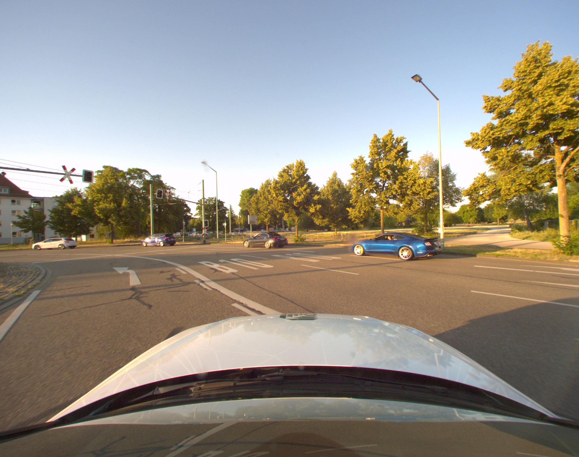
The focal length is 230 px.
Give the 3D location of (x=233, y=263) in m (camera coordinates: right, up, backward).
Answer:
(-2.57, -1.59, -10.66)

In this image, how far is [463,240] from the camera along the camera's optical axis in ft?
61.8

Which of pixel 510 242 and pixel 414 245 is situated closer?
pixel 414 245

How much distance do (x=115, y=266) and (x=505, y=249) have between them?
2064 cm

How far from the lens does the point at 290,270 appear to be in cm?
845

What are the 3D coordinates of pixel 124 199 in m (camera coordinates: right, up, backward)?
(-23.47, 4.07, -33.10)

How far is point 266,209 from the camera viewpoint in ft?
121

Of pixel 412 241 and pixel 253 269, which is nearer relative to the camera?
pixel 253 269

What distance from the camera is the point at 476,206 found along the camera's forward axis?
12751mm

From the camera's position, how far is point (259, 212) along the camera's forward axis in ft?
134

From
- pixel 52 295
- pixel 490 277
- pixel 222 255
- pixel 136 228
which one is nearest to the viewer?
pixel 52 295

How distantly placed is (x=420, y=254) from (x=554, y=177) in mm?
8609

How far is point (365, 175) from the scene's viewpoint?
16.8 meters

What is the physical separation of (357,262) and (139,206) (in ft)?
147

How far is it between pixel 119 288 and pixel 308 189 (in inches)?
797

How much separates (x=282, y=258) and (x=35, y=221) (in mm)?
42263

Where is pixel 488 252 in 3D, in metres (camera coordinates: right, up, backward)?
(10.56, -1.24, -11.77)

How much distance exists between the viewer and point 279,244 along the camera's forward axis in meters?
19.0

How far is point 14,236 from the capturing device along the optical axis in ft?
196

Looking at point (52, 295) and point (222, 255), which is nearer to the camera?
point (52, 295)

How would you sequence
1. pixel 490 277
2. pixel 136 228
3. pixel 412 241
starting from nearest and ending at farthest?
pixel 490 277, pixel 412 241, pixel 136 228

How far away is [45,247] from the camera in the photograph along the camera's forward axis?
28787 millimetres

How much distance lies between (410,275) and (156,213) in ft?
190
